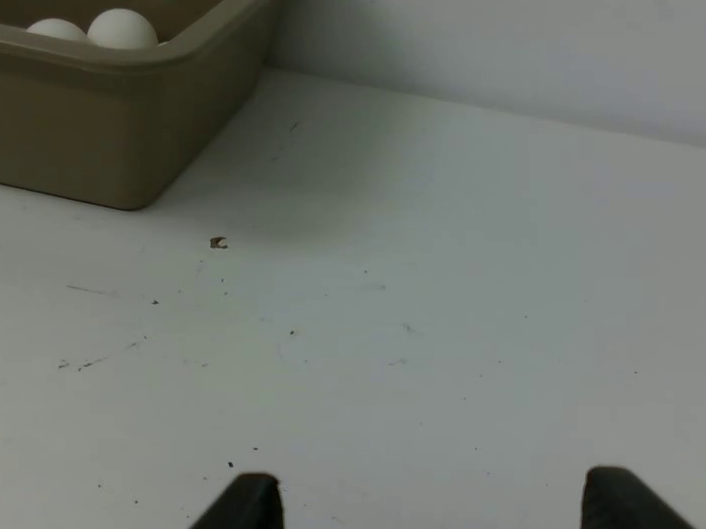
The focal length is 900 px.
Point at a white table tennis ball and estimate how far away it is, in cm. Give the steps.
Pixel: (121, 29)
Endpoints: (89, 29), (153, 29)
Apparent span = 153 - 89 = 64 px
Physical span ≈ 3.5 cm
Depth = focal length · physical span / apparent span = 900 · 3.5 / 64 = 49.2 cm
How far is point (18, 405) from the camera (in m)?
0.332
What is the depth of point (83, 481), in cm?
30.6
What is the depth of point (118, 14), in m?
0.526
